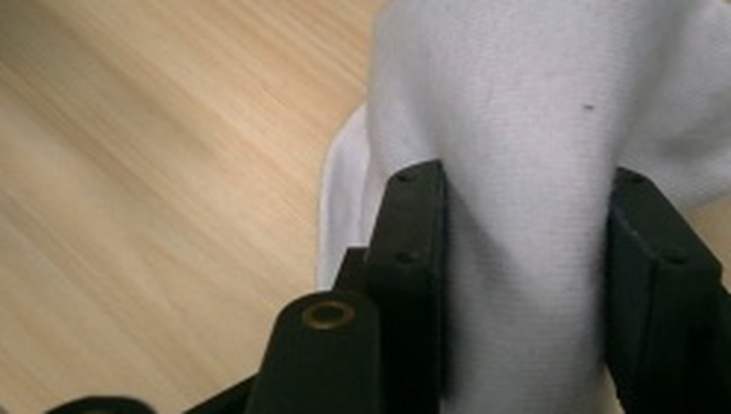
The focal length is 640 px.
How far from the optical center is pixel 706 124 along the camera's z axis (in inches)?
4.44

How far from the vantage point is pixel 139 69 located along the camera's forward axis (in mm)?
192

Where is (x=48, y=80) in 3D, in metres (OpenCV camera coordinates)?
(-0.092, -0.038, 0.202)

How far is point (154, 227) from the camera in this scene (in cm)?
19.1

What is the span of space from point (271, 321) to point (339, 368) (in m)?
0.12

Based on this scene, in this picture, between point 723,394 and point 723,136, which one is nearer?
point 723,394

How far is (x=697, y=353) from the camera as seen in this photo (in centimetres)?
7.1

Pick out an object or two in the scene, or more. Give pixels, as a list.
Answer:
- white sock (544, 57)

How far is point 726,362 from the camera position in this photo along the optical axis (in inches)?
2.44

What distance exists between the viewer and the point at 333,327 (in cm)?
7.0

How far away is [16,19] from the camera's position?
0.674 ft

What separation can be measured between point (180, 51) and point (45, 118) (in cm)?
4.7

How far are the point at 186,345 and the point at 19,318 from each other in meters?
0.06

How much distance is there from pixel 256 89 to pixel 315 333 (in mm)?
123

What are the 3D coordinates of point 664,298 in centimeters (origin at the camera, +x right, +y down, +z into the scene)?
(3.4, 1.1, 7.0)

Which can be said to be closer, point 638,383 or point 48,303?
point 638,383

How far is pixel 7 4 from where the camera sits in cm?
20.6

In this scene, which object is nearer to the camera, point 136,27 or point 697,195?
point 697,195
